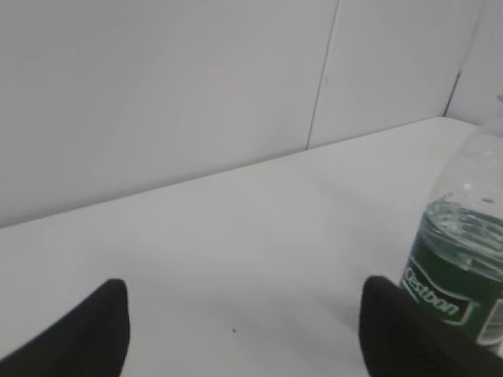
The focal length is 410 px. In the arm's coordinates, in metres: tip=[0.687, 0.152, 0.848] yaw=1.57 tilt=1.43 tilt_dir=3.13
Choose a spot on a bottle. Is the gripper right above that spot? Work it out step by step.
Bottle: at (454, 270)
Where the gripper would land: below the picture
Error right in the picture: about 0.106 m
Error up in the picture: about 0.068 m
Picture right, in the arm's axes = (cos(yaw), sin(yaw)) = (cos(1.57), sin(1.57)) = (0.001, 1.000)
Picture up, in the arm's axes = (-sin(yaw), cos(yaw)) = (-1.000, 0.001)
Move = error right * picture right + error up * picture up = 0.106 * (0.001, 1.000) + 0.068 * (-1.000, 0.001) = (-0.068, 0.106) m
New position = tip + move = (0.687, 0.152) + (-0.068, 0.106) = (0.619, 0.258) m
Distance to move = sqrt((-0.068)^2 + 0.106^2) = 0.126 m
Lined up (within 0.02 m)? 0.126 >= 0.02, so no
